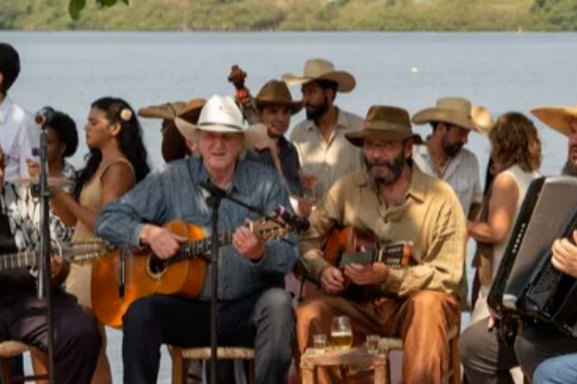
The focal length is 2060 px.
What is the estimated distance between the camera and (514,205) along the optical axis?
28.9 feet

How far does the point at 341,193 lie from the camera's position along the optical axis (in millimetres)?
8795

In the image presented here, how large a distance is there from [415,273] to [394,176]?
45cm

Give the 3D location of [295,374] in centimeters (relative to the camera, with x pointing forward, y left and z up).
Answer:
(901, -3, -79)

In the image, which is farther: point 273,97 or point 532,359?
point 273,97

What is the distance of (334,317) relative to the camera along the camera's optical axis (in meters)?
8.55

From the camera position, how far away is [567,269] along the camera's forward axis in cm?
707

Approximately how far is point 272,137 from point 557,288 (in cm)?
316

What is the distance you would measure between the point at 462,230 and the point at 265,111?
6.45ft

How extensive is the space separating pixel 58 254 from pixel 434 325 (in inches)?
61.1

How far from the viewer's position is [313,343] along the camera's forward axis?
8.39 metres

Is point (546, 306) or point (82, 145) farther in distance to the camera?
point (82, 145)

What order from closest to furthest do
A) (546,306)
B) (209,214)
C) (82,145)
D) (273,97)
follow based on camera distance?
(546,306) → (209,214) → (273,97) → (82,145)

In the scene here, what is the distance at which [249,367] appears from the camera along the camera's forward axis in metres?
9.34

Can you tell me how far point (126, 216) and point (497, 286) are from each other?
181 centimetres

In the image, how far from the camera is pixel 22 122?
9569 millimetres

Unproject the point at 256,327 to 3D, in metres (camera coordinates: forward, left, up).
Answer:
(8.43, 0.13, -0.55)

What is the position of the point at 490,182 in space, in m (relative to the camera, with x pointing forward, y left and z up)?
(9.53, -0.92, 0.04)

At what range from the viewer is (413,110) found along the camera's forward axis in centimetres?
4387

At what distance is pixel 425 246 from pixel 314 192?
5.91 feet

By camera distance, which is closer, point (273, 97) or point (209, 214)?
point (209, 214)

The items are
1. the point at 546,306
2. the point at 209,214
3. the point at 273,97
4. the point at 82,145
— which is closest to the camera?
the point at 546,306

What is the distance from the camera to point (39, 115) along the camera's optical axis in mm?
7558
